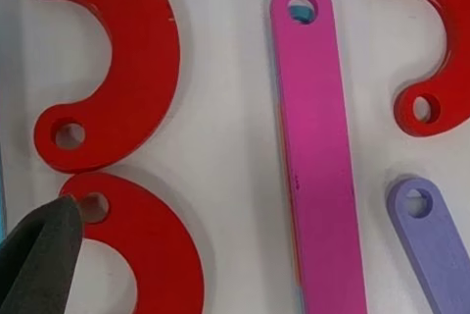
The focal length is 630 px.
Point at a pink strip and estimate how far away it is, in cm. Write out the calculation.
Position in the image: (308, 59)
Endpoints: (289, 191), (354, 184)
Size in the image = √((354 - 289)² + (191 - 184)²) = 65 px
Actual size ≈ 2.1 cm
Distance = focal length × actual size / size in the image = 630 × 2.1 / 65 = 20.4 cm
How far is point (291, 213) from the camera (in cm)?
20.7
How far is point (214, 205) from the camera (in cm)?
20.2
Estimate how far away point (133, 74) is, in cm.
18.7
